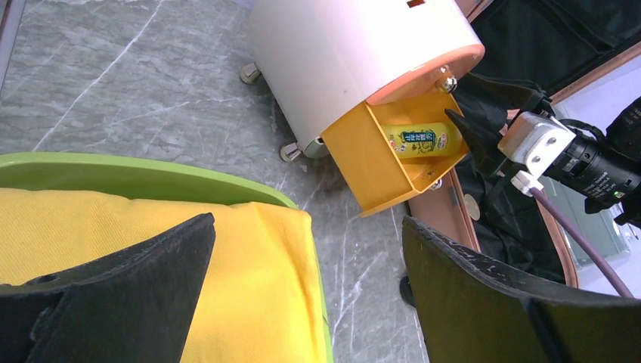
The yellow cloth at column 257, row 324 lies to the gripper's left.
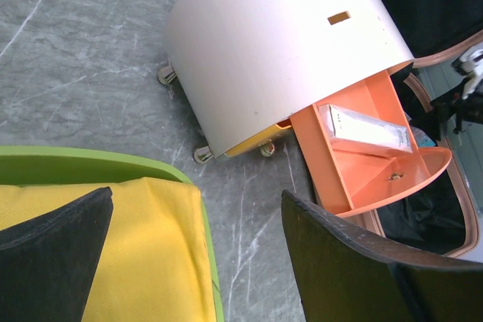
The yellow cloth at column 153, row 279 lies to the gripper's left.
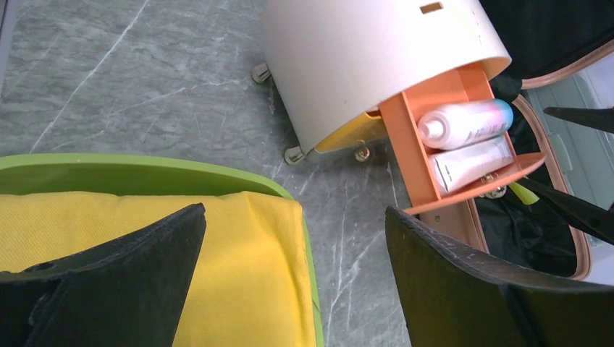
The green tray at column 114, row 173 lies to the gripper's left.
